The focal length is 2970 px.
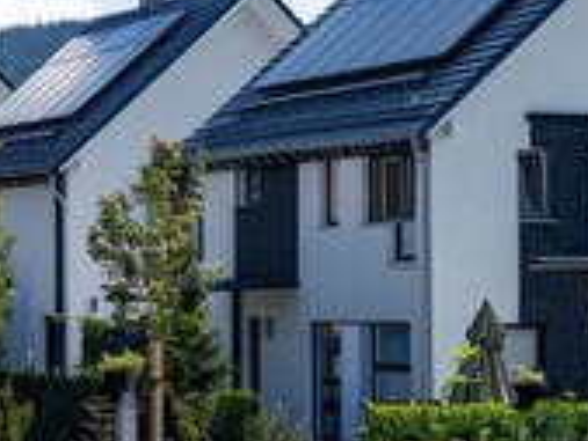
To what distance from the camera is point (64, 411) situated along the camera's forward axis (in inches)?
1372

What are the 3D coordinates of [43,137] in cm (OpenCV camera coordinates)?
(-384, -128, 4564)

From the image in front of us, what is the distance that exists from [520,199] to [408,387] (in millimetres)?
2541

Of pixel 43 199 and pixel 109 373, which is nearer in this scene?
pixel 109 373

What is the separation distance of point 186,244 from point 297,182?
827 cm

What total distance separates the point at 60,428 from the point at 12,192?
1199 cm

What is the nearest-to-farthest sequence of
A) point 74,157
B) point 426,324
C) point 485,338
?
point 485,338, point 426,324, point 74,157

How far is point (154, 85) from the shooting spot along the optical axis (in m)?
44.3

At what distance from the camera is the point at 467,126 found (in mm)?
33829

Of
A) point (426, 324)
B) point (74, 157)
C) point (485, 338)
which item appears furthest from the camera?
point (74, 157)

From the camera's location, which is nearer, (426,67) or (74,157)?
(426,67)

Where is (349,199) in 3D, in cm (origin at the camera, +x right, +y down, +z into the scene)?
(68, -25, 3606)

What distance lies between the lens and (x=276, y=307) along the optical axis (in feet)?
126

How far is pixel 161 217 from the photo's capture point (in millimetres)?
28760

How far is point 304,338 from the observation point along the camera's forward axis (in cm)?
3740

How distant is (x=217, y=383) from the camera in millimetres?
34814

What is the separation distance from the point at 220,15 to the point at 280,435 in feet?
61.9

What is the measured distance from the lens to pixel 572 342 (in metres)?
34.4

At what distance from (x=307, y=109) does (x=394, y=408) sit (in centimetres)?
1219

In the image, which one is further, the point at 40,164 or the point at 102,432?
the point at 40,164

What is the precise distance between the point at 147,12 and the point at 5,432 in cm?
1635

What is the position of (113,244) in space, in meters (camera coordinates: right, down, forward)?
(-1.85, 0.25, 30.49)

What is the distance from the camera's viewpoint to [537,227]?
34336mm
